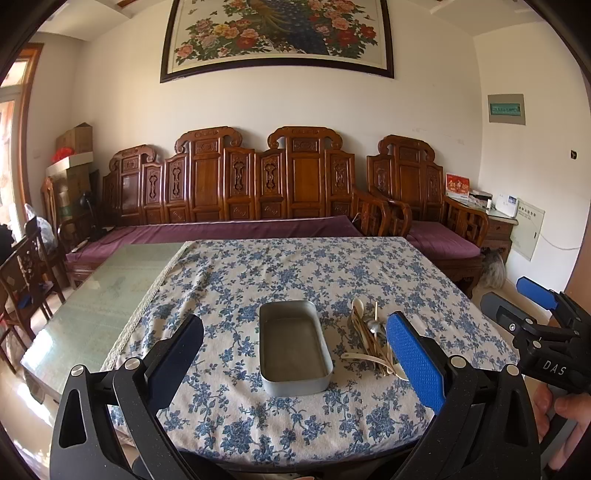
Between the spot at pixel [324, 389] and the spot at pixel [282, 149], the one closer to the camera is the spot at pixel [324, 389].
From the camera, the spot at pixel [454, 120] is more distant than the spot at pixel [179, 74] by 22 cm.
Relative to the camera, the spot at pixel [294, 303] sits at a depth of 51 cm.
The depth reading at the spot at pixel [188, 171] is 146 cm.
